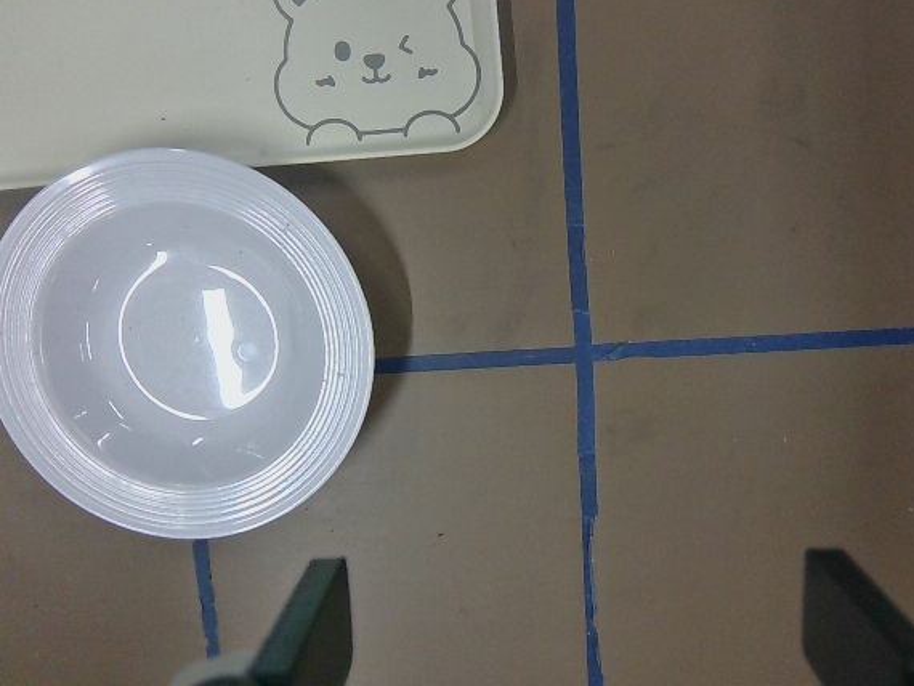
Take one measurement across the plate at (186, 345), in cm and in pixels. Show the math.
Actual size ≈ 22.1 cm
Opposite edges: (186, 151), (186, 537)
Size in pixels = 537 - 151 = 386 px
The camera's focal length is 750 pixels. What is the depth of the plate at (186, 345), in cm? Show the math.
Depth = focal length * actual size / size in pixels = 750 * 22.1 / 386 = 42.9 cm
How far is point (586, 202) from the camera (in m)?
0.426
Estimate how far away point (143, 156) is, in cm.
39.5
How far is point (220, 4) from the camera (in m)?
0.410
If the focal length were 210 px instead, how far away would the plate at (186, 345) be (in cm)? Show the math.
Depth = focal length * actual size / size in pixels = 210 * 22.1 / 386 = 12.0 cm
